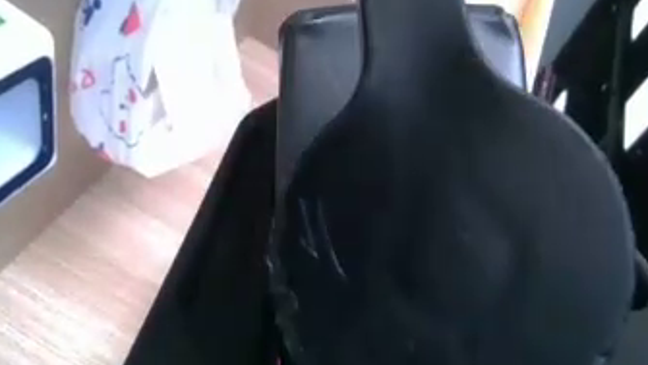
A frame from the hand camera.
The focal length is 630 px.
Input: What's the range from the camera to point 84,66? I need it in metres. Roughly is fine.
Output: 0.50 metres
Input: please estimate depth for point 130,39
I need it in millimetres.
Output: 464 millimetres
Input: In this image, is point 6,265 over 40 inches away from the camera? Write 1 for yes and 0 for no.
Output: 0
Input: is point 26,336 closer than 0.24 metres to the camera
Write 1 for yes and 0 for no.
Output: 0
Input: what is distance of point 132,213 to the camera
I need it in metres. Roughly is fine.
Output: 0.68 metres
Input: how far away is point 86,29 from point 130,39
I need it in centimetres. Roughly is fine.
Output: 5 centimetres
